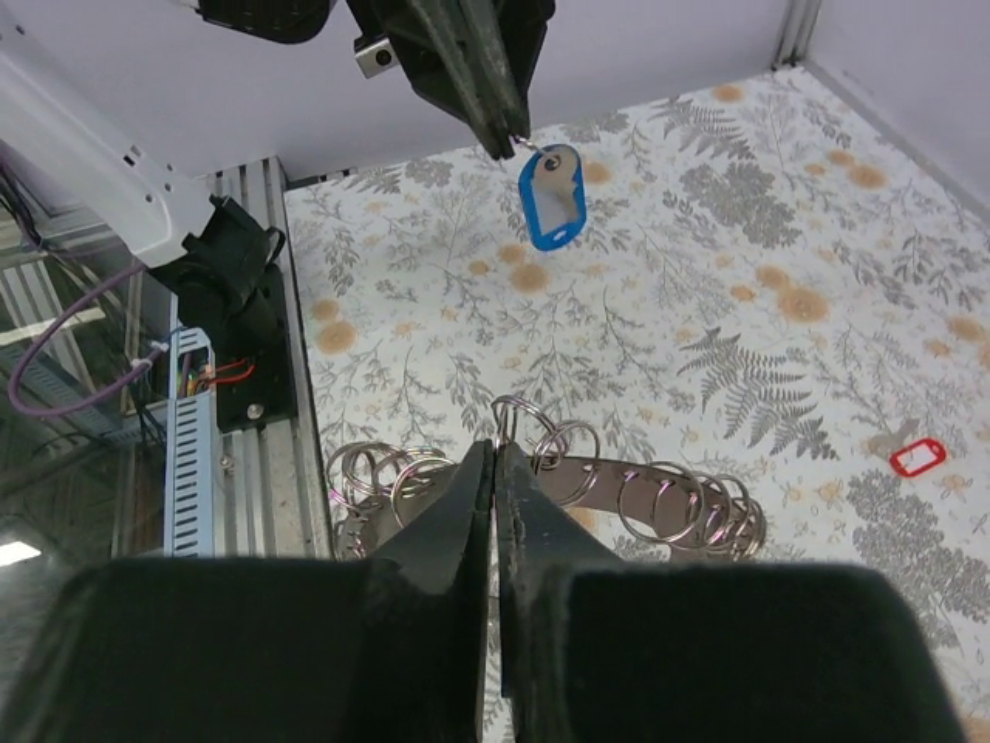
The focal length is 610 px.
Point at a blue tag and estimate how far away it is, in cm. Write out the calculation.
Position in the image: (551, 178)
Edge pixels: (544, 148), (564, 245)
Apparent size = √((564 - 544)² + (245 - 148)²) = 99 px
Physical size ≈ 3.2 cm
Depth = focal length × physical size / apparent size = 610 × 3.2 / 99 = 19.7 cm
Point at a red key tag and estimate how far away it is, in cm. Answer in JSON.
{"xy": [925, 452], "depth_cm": 47.9}
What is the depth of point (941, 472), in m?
0.47
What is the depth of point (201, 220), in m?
0.47
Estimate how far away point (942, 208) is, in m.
0.64
